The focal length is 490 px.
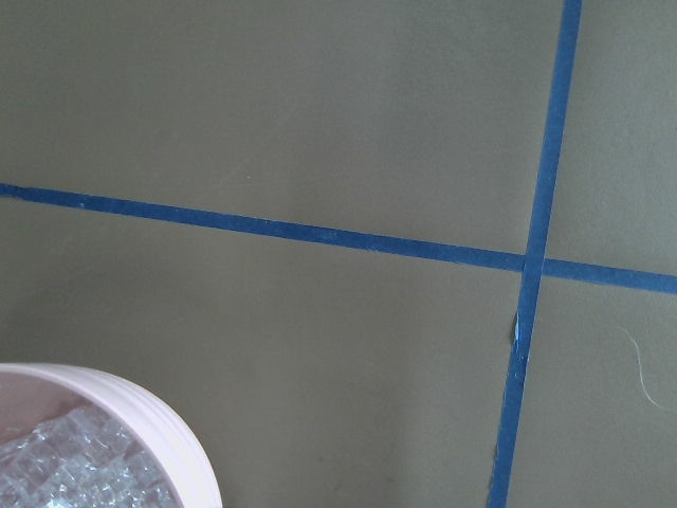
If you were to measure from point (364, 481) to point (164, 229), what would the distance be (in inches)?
7.92

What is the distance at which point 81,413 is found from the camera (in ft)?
0.942

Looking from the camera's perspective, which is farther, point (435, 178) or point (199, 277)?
point (199, 277)

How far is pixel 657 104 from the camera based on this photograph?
27.5 centimetres

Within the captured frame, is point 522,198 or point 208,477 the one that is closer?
point 208,477

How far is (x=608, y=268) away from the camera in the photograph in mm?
277

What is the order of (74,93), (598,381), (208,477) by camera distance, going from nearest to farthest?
(208,477)
(598,381)
(74,93)

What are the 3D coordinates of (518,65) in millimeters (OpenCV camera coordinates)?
(105, -110, 286)

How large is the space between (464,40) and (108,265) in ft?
0.871

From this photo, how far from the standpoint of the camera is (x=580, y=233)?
0.918 feet

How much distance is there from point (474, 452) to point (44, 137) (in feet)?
1.127

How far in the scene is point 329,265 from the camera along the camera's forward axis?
0.987ft

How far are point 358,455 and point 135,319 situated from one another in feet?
0.545

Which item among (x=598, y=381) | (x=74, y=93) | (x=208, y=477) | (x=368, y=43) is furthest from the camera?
(x=74, y=93)

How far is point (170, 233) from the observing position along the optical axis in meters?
0.316

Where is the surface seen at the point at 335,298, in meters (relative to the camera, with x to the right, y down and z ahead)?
(-0.002, 0.029, 0.300)

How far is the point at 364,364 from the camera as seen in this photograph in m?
0.297

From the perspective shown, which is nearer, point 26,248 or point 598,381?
point 598,381

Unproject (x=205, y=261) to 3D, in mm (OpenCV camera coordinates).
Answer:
(-86, 6, 313)

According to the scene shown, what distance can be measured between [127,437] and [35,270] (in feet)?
0.450

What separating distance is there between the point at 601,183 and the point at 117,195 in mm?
298

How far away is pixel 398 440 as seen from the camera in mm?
293

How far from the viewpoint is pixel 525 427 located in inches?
11.13
